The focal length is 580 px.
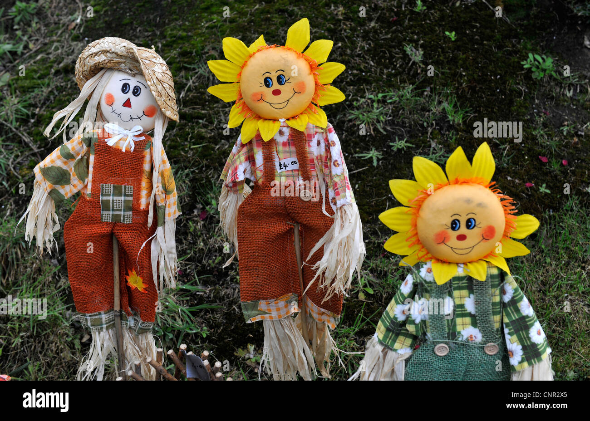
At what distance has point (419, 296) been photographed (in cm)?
199

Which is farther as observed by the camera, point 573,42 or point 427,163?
point 573,42

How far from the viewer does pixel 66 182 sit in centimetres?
233

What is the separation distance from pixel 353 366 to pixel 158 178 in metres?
1.35

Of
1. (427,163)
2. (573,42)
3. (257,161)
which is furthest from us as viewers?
(573,42)

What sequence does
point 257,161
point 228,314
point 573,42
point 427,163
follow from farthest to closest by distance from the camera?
1. point 573,42
2. point 228,314
3. point 257,161
4. point 427,163

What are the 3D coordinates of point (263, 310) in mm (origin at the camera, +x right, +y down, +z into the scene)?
(-131, 418, 2412)

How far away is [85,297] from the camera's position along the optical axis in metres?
2.37

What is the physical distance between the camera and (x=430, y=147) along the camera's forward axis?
3398mm

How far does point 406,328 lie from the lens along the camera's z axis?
6.63ft

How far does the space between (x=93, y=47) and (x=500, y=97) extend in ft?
7.79

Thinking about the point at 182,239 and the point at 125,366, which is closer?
the point at 125,366

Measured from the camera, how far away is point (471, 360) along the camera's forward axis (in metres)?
2.03

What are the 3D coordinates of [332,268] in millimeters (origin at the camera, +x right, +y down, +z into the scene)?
(147, 224, 2244)

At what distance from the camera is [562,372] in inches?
107

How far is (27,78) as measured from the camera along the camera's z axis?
395 cm

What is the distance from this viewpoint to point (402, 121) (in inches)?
137

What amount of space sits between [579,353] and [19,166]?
3352 millimetres

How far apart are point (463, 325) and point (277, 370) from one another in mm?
923

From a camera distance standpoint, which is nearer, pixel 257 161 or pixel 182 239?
pixel 257 161

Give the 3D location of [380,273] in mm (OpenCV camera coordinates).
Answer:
(460, 342, 3137)

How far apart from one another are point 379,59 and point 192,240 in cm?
162

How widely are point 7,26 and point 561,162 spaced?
155 inches
